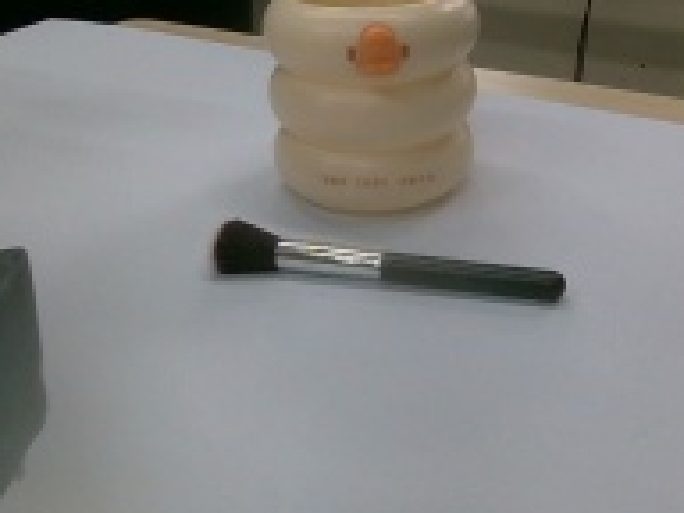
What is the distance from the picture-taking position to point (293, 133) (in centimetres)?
37.3

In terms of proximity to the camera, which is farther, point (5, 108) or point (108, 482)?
point (5, 108)

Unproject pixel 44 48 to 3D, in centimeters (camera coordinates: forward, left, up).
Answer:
(65.5, 25.5, 17.9)

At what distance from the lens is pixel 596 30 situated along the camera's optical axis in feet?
5.02

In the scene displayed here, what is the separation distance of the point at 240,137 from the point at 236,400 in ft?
0.78

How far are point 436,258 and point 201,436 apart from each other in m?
0.12

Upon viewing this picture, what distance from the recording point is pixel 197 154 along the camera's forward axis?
449 mm

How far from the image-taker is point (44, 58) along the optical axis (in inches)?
24.72

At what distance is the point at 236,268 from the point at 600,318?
0.15 metres

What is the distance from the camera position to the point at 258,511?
0.749 ft

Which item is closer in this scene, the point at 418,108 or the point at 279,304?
the point at 279,304

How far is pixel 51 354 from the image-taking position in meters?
0.29

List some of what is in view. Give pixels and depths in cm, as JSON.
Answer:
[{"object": "small orange badge", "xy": [372, 48], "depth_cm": 32.5}]

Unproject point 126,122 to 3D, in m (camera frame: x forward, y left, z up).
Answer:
(0.497, 0.139, 0.087)

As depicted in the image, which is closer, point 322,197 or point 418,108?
point 418,108

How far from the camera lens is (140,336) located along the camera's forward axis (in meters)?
0.30

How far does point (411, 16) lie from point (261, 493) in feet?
0.68

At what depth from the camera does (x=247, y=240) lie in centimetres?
33.4
